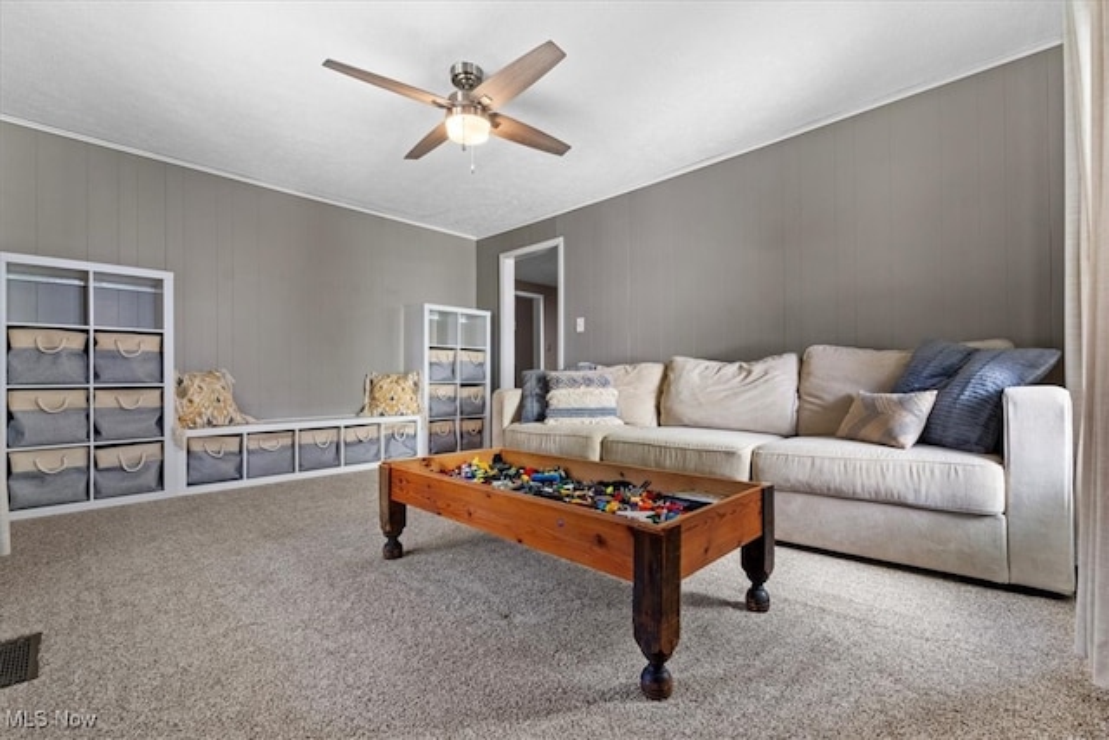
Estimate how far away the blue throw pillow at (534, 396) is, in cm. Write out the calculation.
Edge pixels: (536, 369), (533, 423)
Physical span: about 36.3 cm
Apparent span = sqrt((536 - 533)^2 + (423 - 369)^2) = 54 px
Focal length: about 500 px
Depth = focal length * physical span / apparent span = 500 * 36.3 / 54 = 336.1 cm
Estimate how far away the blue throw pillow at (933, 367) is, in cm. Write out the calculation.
Edge pixels: (891, 391), (976, 348)
Physical span: about 41.9 cm
Apparent span = sqrt((976 - 891)^2 + (391 - 348)^2) = 95 px
Depth = focal length * physical span / apparent span = 500 * 41.9 / 95 = 220.5 cm
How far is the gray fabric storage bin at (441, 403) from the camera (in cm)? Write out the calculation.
Edge pixels: (442, 384), (442, 418)
Physical span: about 30.9 cm
Apparent span = 418 - 384 = 34 px
Depth = focal length * physical span / apparent span = 500 * 30.9 / 34 = 454.4 cm
